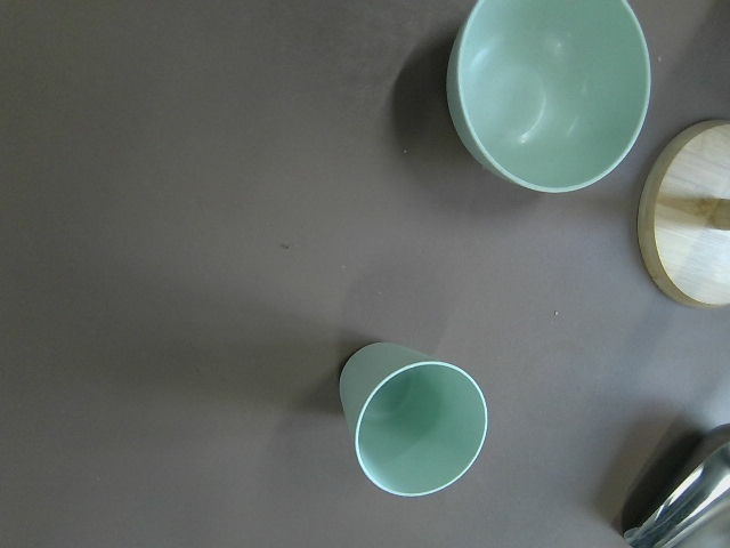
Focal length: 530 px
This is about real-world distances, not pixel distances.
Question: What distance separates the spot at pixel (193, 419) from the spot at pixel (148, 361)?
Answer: 4.6cm

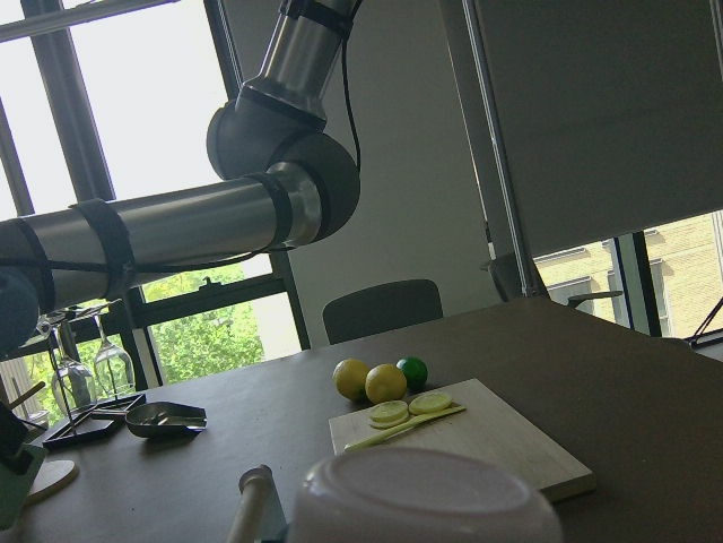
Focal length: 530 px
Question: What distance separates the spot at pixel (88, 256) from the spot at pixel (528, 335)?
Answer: 82.0cm

